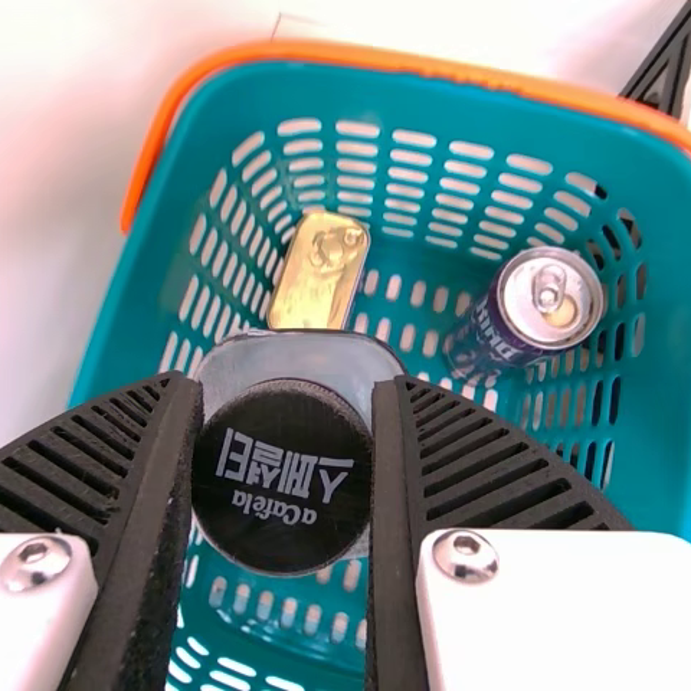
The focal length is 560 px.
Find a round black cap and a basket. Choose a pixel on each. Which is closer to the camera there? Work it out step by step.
Round black cap: at (284, 452), depth ~ 11.0 cm
Basket: at (465, 166), depth ~ 34.0 cm
Comparison: 11.0 < 34.0
Closer to the camera: round black cap
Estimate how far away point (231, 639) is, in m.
0.39
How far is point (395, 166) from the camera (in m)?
0.36
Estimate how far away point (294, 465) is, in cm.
11.0
